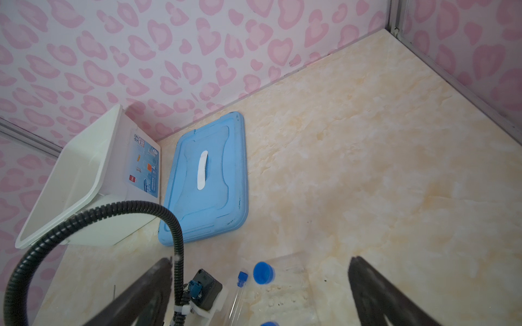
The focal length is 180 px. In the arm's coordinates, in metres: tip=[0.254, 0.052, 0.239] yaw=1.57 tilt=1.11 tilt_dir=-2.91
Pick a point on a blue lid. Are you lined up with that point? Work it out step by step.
Blue lid: pixel (263, 270)
Spot straight below the gripper: (325, 284)
Offset right in the picture ≈ -0.028 m
Offset up in the picture ≈ 0.006 m
Picture right, in the arm's axes = (cos(yaw), sin(yaw)) = (cos(1.57), sin(1.57)) = (0.001, 1.000)
Picture up, in the arm's axes = (-sin(yaw), cos(yaw)) = (-1.000, 0.001)
Move = offset right × picture right + offset up × picture up = -0.028 × (0.001, 1.000) + 0.006 × (-1.000, 0.001) = (-0.006, -0.028) m
New position = tip + move = (0.254, 0.052) + (-0.006, -0.028) = (0.248, 0.024) m
Distance to move = √((-0.006)² + (-0.028)²) = 0.029 m
Lined up (within 0.02 m)? 0.029 ≥ 0.02, so no
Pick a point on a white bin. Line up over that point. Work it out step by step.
White bin: pixel (106, 170)
Spot straight below the gripper: (325, 284)
Offset right in the picture ≈ -0.390 m
Offset up in the picture ≈ 0.200 m
Picture right, in the arm's axes = (cos(yaw), sin(yaw)) = (cos(1.57), sin(1.57)) = (0.001, 1.000)
Picture up, in the arm's axes = (-sin(yaw), cos(yaw)) = (-1.000, 0.001)
Move = offset right × picture right + offset up × picture up = -0.390 × (0.001, 1.000) + 0.200 × (-1.000, 0.001) = (-0.200, -0.390) m
New position = tip + move = (0.254, 0.052) + (-0.200, -0.390) = (0.054, -0.338) m
Distance to move = √((-0.200)² + (-0.390)²) = 0.438 m
Lined up before the move (within 0.02 m)? 0.438 ≥ 0.02, so no
